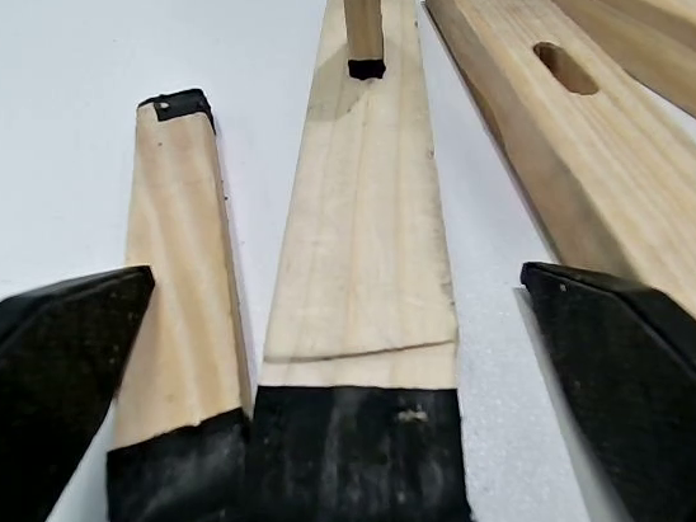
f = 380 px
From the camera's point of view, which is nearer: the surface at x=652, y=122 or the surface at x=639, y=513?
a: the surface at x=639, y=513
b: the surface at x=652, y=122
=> a
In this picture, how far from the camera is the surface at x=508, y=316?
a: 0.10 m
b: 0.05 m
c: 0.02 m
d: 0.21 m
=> a
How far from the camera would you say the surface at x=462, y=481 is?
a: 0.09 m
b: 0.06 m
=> b
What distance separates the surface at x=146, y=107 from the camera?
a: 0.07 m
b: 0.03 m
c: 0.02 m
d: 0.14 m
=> d
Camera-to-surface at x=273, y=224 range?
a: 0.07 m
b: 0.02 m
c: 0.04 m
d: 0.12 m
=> d
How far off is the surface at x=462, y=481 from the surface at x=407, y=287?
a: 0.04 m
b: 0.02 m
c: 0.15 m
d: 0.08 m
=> a
